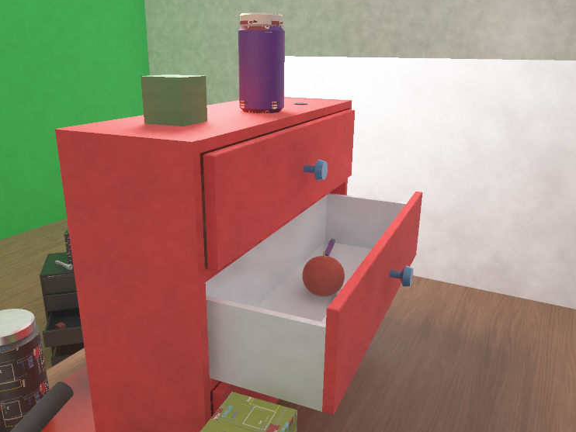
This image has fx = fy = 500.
1. I'm trying to figure out if the jar at (261, 63) or the surface at (255, 310) is closer to the camera. Which?
the surface at (255, 310)
2. I'm trying to figure out if the block at (174, 99) or the surface at (306, 312) is closer to the camera. Which?
the block at (174, 99)
3. I'm trying to figure out if the surface at (431, 262) or the surface at (50, 370) is closer to the camera. Which?
the surface at (50, 370)
